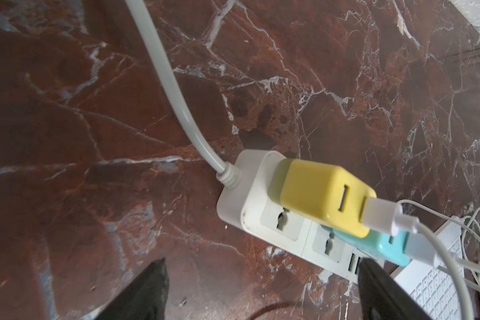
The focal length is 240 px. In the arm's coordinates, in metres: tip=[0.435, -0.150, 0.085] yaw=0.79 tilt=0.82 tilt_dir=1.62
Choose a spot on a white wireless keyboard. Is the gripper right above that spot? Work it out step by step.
White wireless keyboard: at (427, 283)
Going straight down, the gripper lands at: (196, 229)
Offset right in the picture ≈ 0.315 m
Offset up in the picture ≈ -0.112 m
Picture right, in the arm's axes = (cos(yaw), sin(yaw)) = (cos(0.79), sin(0.79)) = (0.704, 0.710)
Picture up, in the arm's axes = (-sin(yaw), cos(yaw)) = (-0.710, 0.704)
Move = offset right × picture right + offset up × picture up = 0.315 × (0.704, 0.710) + (-0.112) × (-0.710, 0.704) = (0.301, 0.145) m
Target = tip + move = (0.435, -0.150) + (0.301, 0.145) = (0.736, -0.005) m
Length of the move = √(0.301² + 0.145²) = 0.334 m
Lined up (within 0.02 m)? 0.334 ≥ 0.02, so no
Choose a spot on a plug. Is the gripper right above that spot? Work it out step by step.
Plug: at (323, 192)
Going straight down, the gripper lands at: (196, 229)
Offset right in the picture ≈ 0.038 m
Offset up in the picture ≈ 0.026 m
Picture right, in the arm's axes = (cos(yaw), sin(yaw)) = (cos(0.79), sin(0.79)) = (0.704, 0.710)
Picture up, in the arm's axes = (-sin(yaw), cos(yaw)) = (-0.710, 0.704)
Move = offset right × picture right + offset up × picture up = 0.038 × (0.704, 0.710) + 0.026 × (-0.710, 0.704) = (0.008, 0.045) m
Target = tip + move = (0.435, -0.150) + (0.008, 0.045) = (0.443, -0.105) m
Length of the move = √(0.008² + 0.045²) = 0.046 m
Lined up (within 0.02 m)? 0.046 ≥ 0.02, so no
